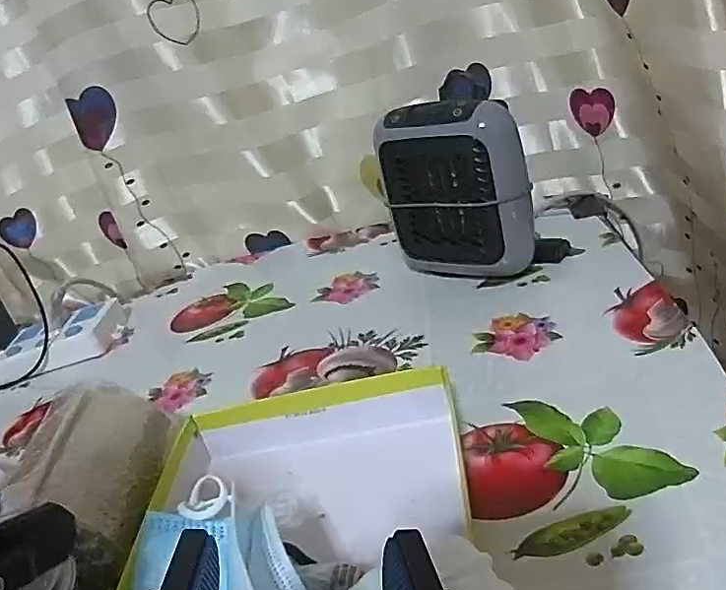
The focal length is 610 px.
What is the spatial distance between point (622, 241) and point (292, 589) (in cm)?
40.0

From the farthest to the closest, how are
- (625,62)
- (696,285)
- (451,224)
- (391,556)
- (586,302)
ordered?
(696,285) → (625,62) → (451,224) → (586,302) → (391,556)

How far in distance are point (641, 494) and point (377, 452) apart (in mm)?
140

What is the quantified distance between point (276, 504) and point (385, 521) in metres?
0.06

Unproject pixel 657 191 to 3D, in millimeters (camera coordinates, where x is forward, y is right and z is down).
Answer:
(553, 295, -112)

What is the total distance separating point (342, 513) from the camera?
27.9 centimetres

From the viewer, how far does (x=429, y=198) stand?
1.473ft

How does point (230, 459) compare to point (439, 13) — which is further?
point (439, 13)

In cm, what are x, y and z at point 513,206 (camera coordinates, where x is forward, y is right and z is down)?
(41.9, 10.7, -6.4)

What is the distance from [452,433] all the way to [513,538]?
7.8 centimetres

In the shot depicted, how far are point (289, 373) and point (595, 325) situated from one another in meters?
0.21

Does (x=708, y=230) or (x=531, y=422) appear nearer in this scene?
(x=531, y=422)

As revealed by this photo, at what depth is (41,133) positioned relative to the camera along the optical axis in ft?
1.84

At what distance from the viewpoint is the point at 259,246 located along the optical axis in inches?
25.13

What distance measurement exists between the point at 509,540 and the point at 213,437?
0.591 ft

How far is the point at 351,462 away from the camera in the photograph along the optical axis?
0.31 metres

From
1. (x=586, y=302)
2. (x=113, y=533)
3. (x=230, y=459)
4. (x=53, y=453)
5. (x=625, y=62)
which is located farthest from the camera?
(x=625, y=62)

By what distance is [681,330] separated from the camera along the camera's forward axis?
33.3cm

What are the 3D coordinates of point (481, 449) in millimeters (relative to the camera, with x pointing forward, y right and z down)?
(299, 61, 77)

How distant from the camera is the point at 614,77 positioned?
51.5 cm

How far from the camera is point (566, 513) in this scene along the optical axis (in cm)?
24.7

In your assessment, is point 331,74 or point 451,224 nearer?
point 451,224

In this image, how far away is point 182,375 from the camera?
453 millimetres
